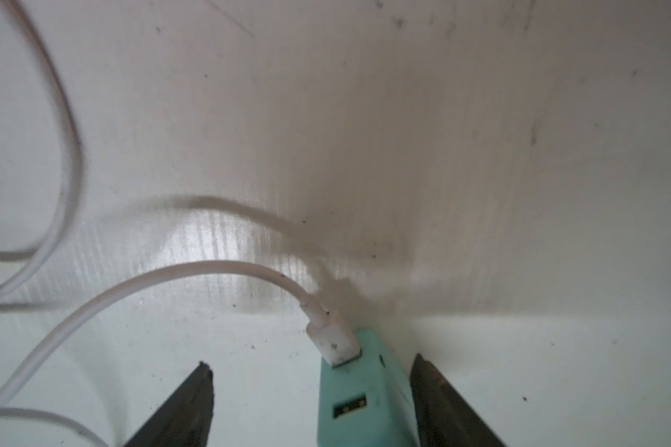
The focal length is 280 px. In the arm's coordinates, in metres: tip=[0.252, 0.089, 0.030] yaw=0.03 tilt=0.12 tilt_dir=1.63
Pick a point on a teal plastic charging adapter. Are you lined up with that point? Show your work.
Teal plastic charging adapter: at (366, 428)
Where the gripper would land: (311, 328)
Gap right in the image ≈ 0.015 m
Gap up in the image ≈ 0.001 m
Image right, in the arm's axes = (cos(yaw), sin(yaw)) = (cos(0.03), sin(0.03)) = (1.000, 0.030)
Image up, in the arm's axes = (-sin(yaw), cos(yaw)) = (-0.030, 1.000)
Move = gap right × image right + gap up × image up = 0.015 × (1.000, 0.030) + 0.001 × (-0.030, 1.000) = (0.015, 0.001) m
Goal = tip + move = (0.252, 0.089) + (0.015, 0.001) = (0.267, 0.090) m
Length of the move = √(0.015² + 0.001²) = 0.015 m
Lined up (within 0.02 m)? 0.015 < 0.02, so yes
